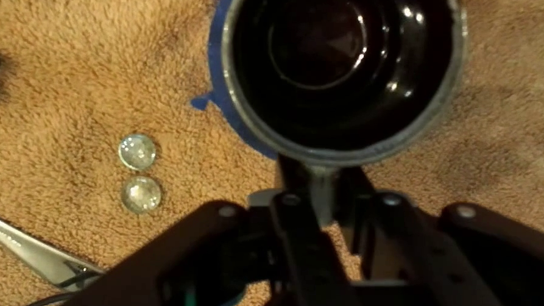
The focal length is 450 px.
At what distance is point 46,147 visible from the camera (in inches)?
8.39

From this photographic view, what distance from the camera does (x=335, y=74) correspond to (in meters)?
0.205

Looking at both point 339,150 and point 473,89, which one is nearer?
point 339,150

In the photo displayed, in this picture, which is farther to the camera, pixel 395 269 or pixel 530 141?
pixel 530 141

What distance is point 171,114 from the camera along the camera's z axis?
21.8 cm

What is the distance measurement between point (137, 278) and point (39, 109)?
151 mm

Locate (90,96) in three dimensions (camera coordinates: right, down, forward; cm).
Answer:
(-8.8, -2.8, 21.0)

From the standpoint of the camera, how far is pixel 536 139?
0.838 ft

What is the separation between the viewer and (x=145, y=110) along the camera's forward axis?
0.705 feet

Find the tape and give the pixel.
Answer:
(216,55)

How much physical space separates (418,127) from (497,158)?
135 millimetres

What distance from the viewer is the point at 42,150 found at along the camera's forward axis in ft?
0.700

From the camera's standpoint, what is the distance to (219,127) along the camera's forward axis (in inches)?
8.84

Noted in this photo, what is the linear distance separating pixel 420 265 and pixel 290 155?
2.17 inches

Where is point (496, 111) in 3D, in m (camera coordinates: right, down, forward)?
(0.117, -0.022, 0.246)

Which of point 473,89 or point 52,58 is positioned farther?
point 473,89

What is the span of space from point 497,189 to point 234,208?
19.2cm

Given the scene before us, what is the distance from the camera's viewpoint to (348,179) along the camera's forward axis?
0.500 ft

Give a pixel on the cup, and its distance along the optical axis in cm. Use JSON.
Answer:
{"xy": [344, 43], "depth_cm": 20.0}
